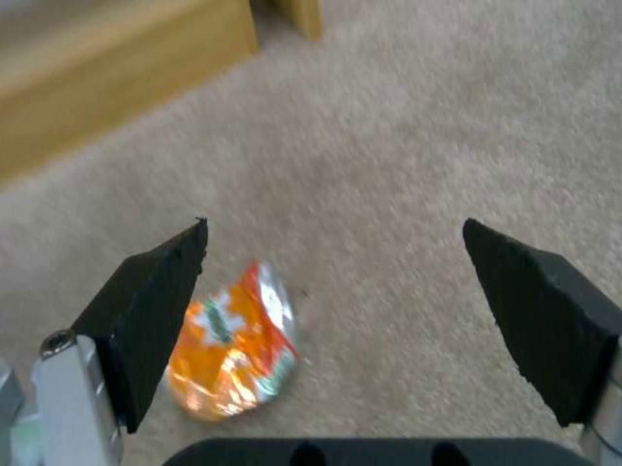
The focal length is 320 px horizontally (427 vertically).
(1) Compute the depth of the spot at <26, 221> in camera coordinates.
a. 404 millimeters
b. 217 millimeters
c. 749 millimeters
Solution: a
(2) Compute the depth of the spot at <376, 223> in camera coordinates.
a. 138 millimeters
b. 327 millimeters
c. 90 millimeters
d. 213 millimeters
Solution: b
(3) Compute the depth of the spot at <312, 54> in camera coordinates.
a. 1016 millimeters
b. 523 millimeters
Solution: b
